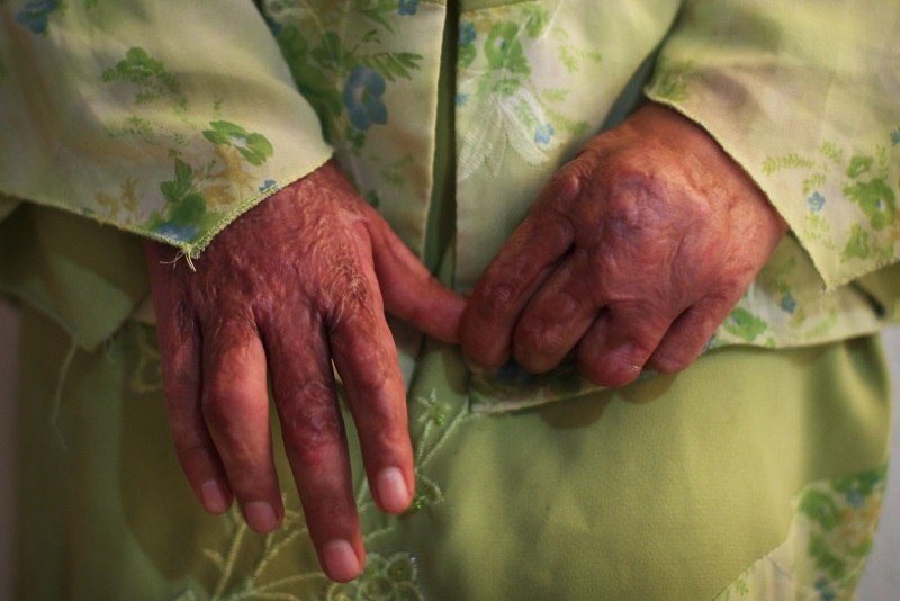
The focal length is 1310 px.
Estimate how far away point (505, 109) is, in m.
0.50
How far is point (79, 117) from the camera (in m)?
0.50
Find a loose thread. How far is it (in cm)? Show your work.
Pixel: (60, 394)
Endpoints: (60, 446), (73, 338)
Size in the image = √((73 - 60)² + (446 - 338)²) = 109 px
Actual size ≈ 4.6 cm
Depth = focal length × actual size / size in the image = 1310 × 4.6 / 109 = 55.3 cm
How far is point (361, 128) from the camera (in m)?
0.52
